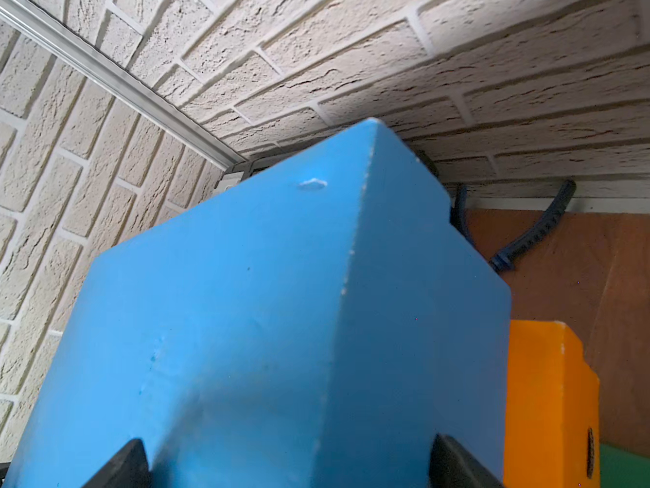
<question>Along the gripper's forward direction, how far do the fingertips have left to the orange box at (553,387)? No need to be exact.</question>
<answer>About 3 cm along the axis.</answer>
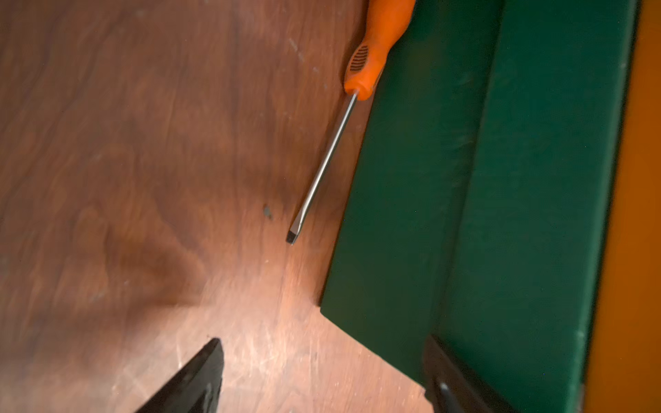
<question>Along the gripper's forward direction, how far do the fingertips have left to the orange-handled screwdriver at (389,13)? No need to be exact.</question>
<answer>About 12 cm along the axis.</answer>
